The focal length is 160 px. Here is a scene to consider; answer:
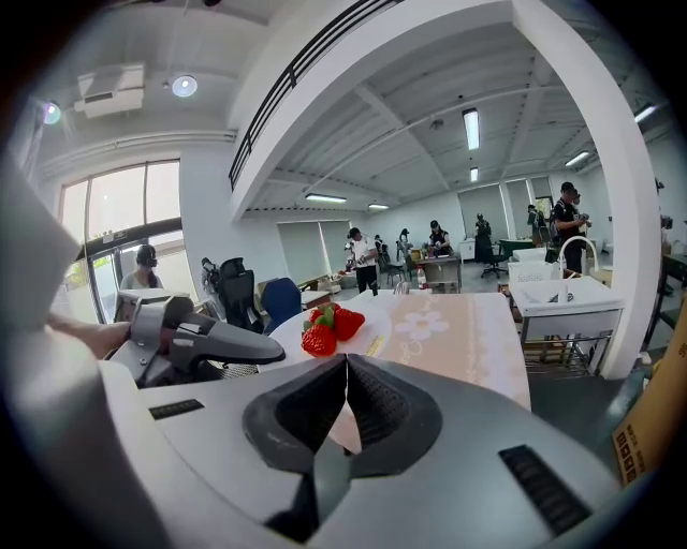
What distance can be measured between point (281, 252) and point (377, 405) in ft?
15.162

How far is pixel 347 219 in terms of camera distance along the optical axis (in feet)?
17.220

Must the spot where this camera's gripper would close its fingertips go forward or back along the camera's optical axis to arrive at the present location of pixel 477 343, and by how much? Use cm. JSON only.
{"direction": "forward", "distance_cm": 22.2}

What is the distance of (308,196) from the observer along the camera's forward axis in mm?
3131

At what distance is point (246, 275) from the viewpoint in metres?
1.517

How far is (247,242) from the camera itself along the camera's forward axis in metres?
3.607

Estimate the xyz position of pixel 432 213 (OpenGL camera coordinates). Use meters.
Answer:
(2.711, 1.981, -4.650)

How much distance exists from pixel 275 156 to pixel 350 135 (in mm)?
1123

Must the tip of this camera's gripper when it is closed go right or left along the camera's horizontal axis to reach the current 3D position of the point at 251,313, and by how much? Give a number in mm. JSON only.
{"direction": "left", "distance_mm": 982}

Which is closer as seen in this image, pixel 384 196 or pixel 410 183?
pixel 410 183

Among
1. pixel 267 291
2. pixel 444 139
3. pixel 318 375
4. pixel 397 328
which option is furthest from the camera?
pixel 444 139

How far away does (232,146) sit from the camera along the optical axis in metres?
3.001

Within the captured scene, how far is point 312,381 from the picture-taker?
0.071 m

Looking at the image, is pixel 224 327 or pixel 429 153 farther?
pixel 429 153

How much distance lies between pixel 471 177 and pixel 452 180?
1.871ft

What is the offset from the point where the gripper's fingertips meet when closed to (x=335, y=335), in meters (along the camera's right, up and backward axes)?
(-0.005, -0.006, -0.050)

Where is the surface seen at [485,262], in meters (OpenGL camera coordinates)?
(3.332, 0.331, -3.198)

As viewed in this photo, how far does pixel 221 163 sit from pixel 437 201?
20.275ft

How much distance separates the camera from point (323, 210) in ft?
16.605

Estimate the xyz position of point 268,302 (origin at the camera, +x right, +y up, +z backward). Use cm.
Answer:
(-82.3, -28.6, -160.1)

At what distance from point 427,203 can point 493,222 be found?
2.127 meters

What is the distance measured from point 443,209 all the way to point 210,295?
6419mm

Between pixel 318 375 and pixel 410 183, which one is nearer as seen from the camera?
pixel 318 375

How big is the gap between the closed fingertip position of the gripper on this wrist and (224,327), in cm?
11.6

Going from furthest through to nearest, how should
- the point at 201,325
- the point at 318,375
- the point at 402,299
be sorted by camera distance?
the point at 402,299, the point at 201,325, the point at 318,375

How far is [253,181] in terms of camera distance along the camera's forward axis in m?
2.116

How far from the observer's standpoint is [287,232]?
172.32 inches
